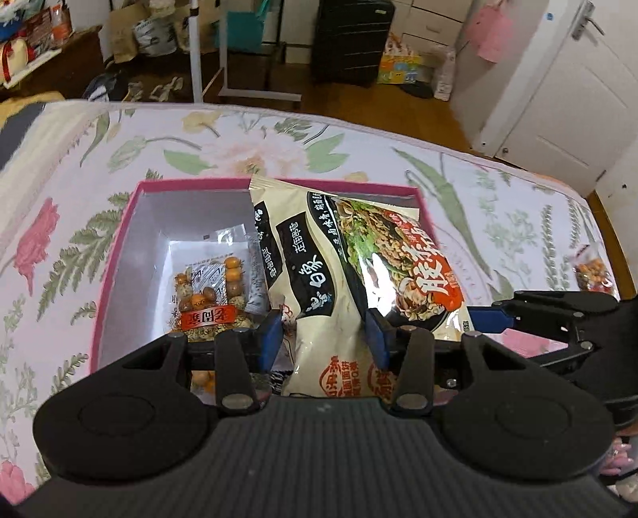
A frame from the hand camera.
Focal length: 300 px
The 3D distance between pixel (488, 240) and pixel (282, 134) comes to 37.4 centimeters.
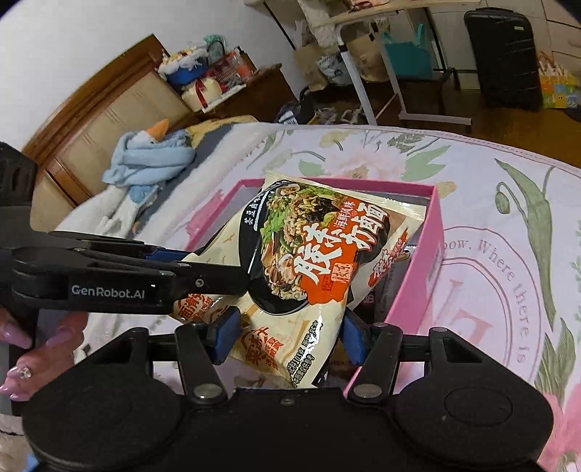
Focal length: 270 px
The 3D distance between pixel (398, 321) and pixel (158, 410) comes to 18.0 centimeters.
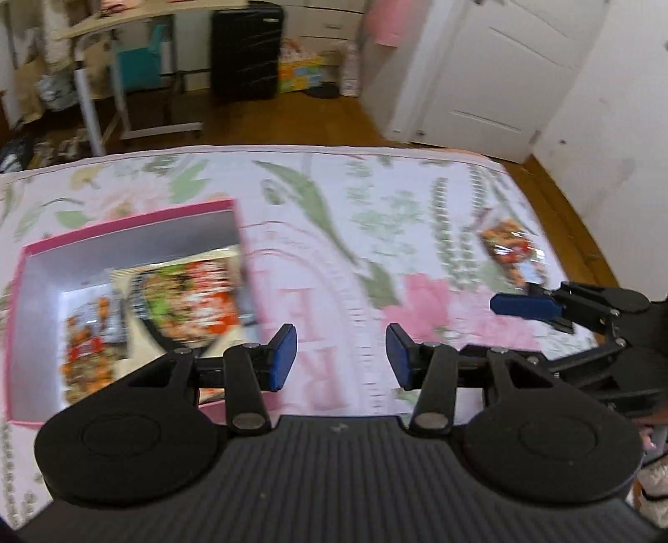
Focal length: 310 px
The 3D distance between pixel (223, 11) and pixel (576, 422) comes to 160.0 centimeters.
